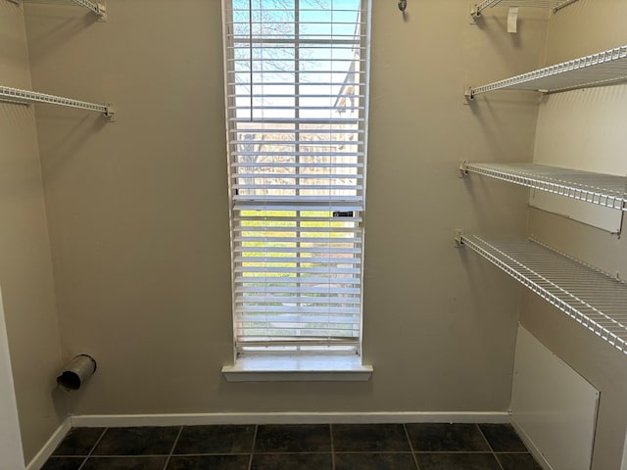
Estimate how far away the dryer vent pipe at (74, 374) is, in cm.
196.6
